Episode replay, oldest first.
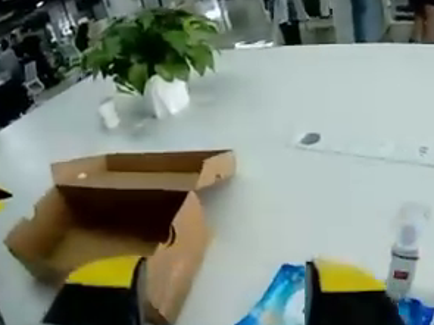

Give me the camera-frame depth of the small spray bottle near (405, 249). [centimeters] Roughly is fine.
22 centimeters.

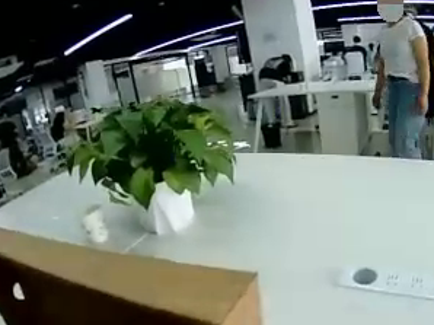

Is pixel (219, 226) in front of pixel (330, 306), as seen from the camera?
No.

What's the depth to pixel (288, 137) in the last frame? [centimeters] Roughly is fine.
421 centimeters.

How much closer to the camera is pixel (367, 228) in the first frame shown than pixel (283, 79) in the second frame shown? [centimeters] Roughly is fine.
469 centimeters.

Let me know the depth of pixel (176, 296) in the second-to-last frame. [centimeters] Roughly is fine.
34 centimeters.

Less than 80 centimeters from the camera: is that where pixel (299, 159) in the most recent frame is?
No.

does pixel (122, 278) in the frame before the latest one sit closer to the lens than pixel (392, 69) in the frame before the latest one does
Yes.

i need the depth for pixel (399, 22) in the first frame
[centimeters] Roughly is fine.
240 centimeters.

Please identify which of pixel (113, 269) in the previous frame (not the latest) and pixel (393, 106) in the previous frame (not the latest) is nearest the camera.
Pixel (113, 269) in the previous frame (not the latest).

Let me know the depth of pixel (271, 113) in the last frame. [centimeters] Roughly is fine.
427 centimeters.

